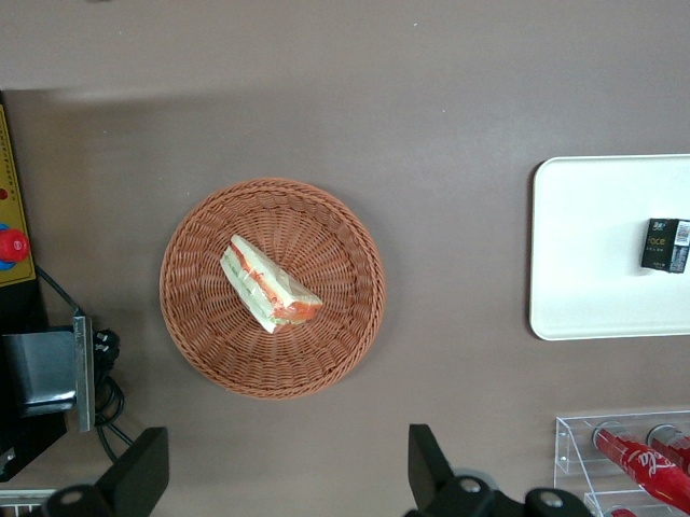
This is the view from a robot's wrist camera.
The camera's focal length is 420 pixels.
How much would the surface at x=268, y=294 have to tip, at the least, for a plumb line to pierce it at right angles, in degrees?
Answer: 40 deg
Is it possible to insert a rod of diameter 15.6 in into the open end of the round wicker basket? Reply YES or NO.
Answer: NO
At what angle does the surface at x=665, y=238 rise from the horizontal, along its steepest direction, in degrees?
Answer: 86 deg
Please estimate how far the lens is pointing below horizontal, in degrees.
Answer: 83 deg
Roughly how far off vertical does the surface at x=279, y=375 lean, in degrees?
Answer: 39 deg
